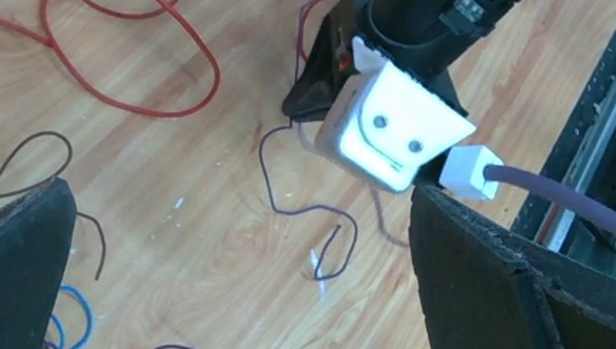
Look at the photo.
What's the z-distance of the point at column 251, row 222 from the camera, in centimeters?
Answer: 40.2cm or so.
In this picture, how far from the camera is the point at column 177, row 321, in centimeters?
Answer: Looks like 36.3cm.
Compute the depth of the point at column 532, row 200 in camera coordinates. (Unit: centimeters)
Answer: Estimated at 54.8cm.
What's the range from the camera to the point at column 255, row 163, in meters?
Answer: The point at column 255, row 163 sits about 0.413m away.
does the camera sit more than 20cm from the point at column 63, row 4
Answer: yes
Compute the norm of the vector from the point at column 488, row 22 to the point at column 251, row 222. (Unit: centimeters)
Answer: 18.8cm or so.
